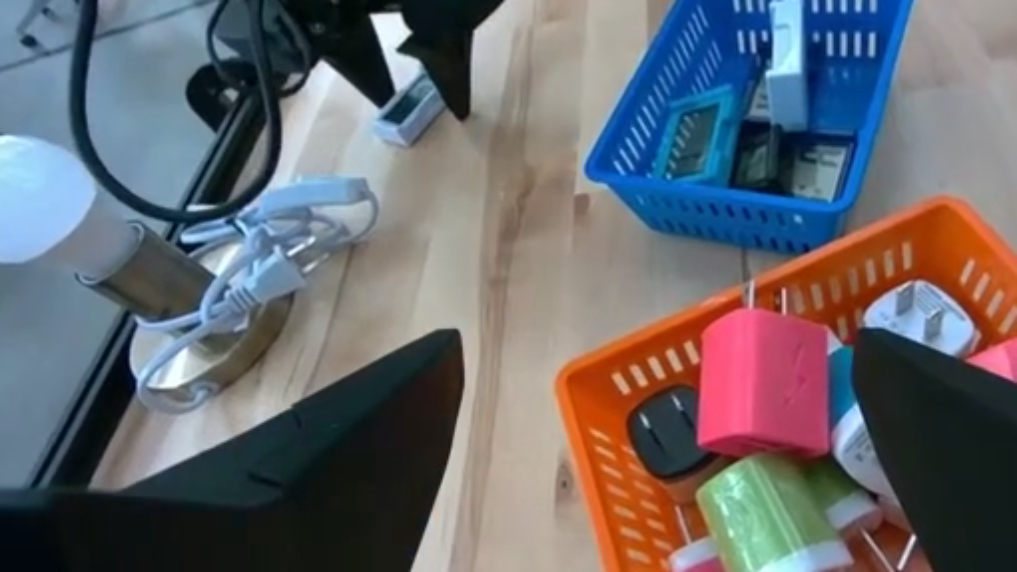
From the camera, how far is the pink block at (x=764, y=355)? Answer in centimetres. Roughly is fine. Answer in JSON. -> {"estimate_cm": 19}
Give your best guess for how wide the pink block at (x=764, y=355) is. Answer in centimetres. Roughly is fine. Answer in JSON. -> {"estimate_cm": 4}
